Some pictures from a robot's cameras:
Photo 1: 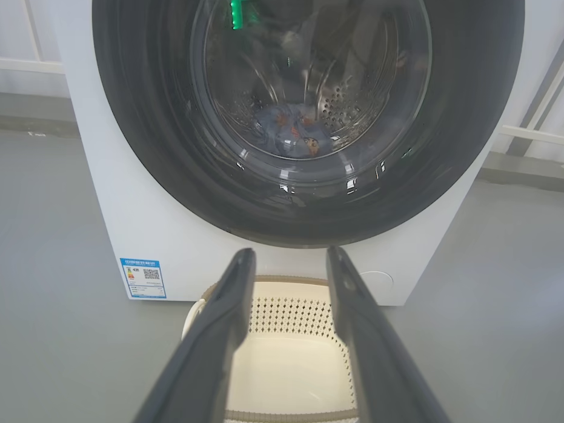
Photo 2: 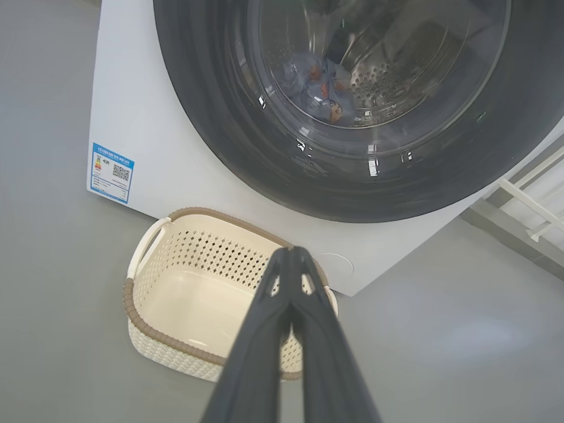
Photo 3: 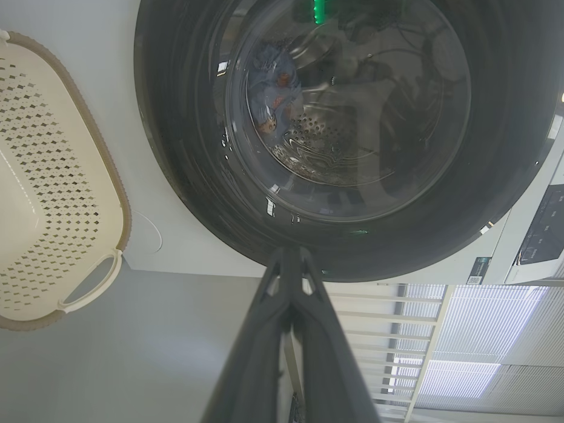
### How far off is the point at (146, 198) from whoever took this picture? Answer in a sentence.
From the viewpoint of this photo, the point at (146, 198) is 487 mm away.

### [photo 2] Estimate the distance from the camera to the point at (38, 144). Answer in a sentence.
From where the picture was taken, the point at (38, 144) is about 569 mm away.

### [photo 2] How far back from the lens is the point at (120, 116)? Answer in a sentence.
The point at (120, 116) has a depth from the camera of 426 mm.

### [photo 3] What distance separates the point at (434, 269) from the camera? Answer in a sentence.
Looking through the camera, the point at (434, 269) is about 459 mm away.

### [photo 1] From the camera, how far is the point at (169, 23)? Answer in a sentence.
The estimated depth of the point at (169, 23) from the camera is 315 mm.

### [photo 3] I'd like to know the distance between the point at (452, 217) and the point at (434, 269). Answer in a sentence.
The vector from the point at (452, 217) to the point at (434, 269) has a length of 128 mm.

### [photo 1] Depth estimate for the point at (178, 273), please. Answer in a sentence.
The estimated depth of the point at (178, 273) from the camera is 543 mm.

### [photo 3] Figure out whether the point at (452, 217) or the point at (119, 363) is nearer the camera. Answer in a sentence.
Weighing the point at (119, 363) against the point at (452, 217) for camera distance, the nearer is the point at (452, 217).

